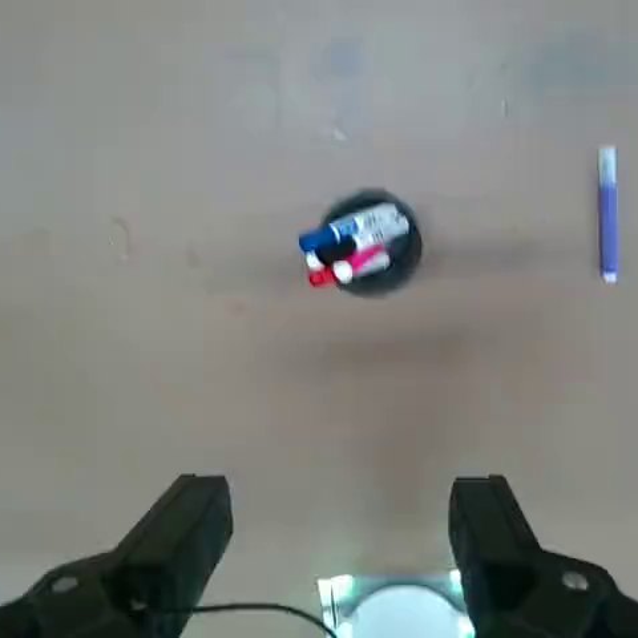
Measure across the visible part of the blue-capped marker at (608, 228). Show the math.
Actual size ≈ 13.7 cm
Edges: (607, 146), (609, 282)
Size in the image = √((609 − 607)² + (282 − 146)²) = 136 px
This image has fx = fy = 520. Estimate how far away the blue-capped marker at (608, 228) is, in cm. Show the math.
Distance from the camera = focal length × actual size / size in the image = 520 × 13.7 / 136 = 52.4 cm
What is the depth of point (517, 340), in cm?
56.7
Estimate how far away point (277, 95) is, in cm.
49.3
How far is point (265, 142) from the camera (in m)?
0.51
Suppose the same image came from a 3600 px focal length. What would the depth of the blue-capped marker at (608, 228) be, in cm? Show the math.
Distance from the camera = focal length × actual size / size in the image = 3600 × 13.7 / 136 = 362.6 cm
